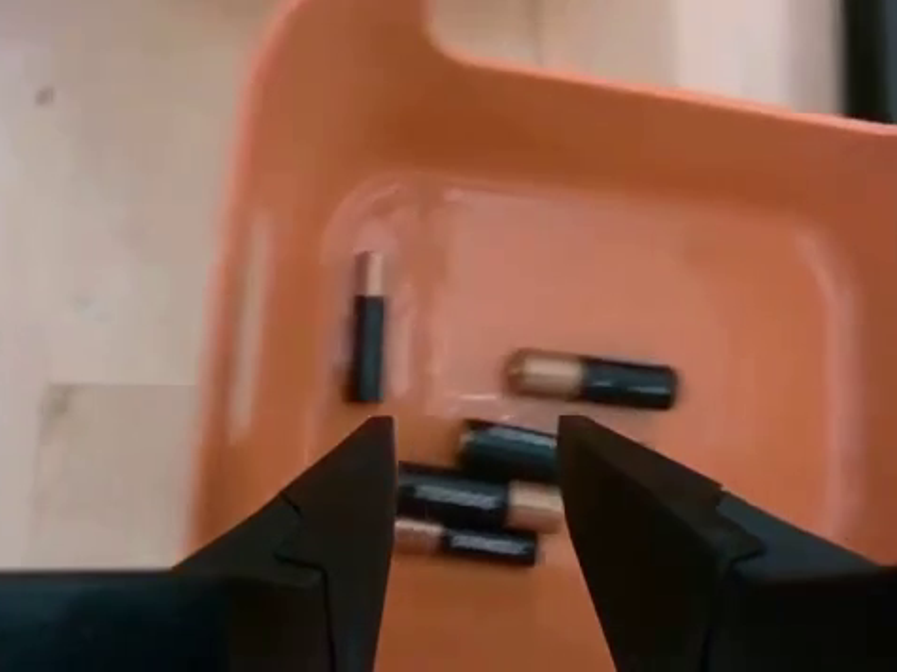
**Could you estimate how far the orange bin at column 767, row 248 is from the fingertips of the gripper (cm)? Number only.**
14.1

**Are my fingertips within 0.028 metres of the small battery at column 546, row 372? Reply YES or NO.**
NO

